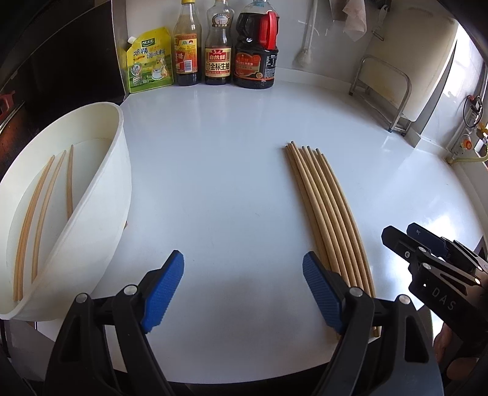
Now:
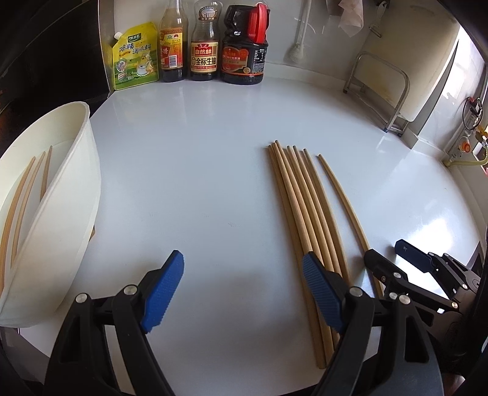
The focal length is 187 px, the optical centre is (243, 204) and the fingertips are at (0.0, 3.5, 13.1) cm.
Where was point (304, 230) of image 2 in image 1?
[323, 225]
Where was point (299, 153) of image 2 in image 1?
[313, 153]
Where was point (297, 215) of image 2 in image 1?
[316, 211]
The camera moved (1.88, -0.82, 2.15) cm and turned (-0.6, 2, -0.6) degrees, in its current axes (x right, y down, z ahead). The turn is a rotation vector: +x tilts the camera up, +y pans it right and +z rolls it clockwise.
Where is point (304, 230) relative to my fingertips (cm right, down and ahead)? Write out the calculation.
Match in image 1: (323, 225)
Lens distortion: too large to triangulate
Depth ≈ 15.4 cm
Right of the camera ≈ 5.2 cm
Down from the camera ≈ 2.3 cm
Offset = (right, down, depth) - fingertips = (5.2, 2.3, 15.4) - (0.0, 3.5, 13.1) = (5.2, -1.2, 2.3) cm
Is that point where the fingertips would close? no
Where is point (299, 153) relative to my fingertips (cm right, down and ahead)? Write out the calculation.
Match in image 1: (313, 153)
Lens distortion: small
Corrected for the turn = (313, 153) rotated by (0.6, -2, 0.6) degrees = (306, 152)
Shift in x = 306 - 299 = 7 px, too small to triangulate
Depth ≈ 22.7 cm
Right of the camera ≈ 7.2 cm
Down from the camera ≈ -6.6 cm
Offset = (right, down, depth) - fingertips = (7.2, -6.6, 22.7) - (0.0, 3.5, 13.1) = (7.2, -10.1, 9.6) cm
Is that point where the fingertips would close? no
